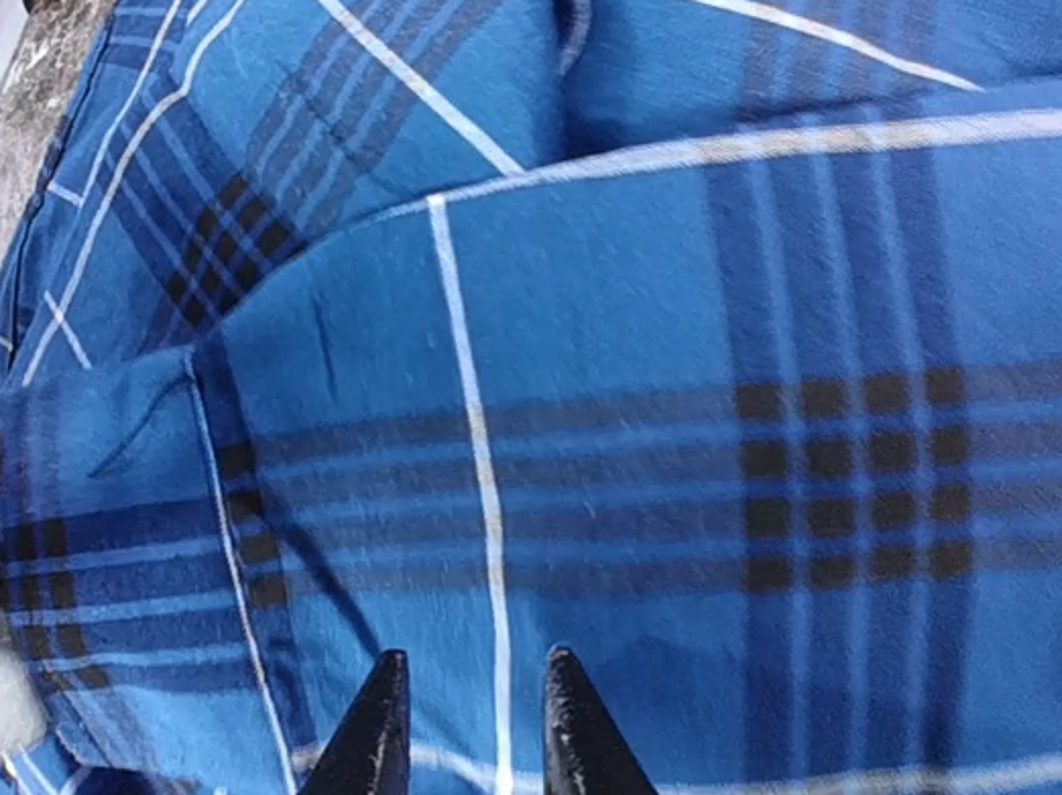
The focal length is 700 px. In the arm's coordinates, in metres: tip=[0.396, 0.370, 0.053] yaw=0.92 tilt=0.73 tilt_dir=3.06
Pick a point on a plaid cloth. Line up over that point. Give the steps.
Plaid cloth: pixel (595, 242)
Spot straight below the gripper: (527, 642)
Error right in the image ≈ 0.014 m
Error up in the image ≈ 0.067 m
Image right, in the arm's axes = (cos(yaw), sin(yaw)) = (cos(0.92), sin(0.92)) = (0.606, 0.796)
Image up, in the arm's axes = (-sin(yaw), cos(yaw)) = (-0.796, 0.606)
Move = error right × image right + error up × image up = 0.014 × (0.606, 0.796) + 0.067 × (-0.796, 0.606) = (-0.045, 0.052) m
New position = tip + move = (0.396, 0.370) + (-0.045, 0.052) = (0.351, 0.422) m
Length of the move = √((-0.045)² + 0.052²) = 0.069 m
Already lined up (within 0.02 m)? 0.069 ≥ 0.02, so no
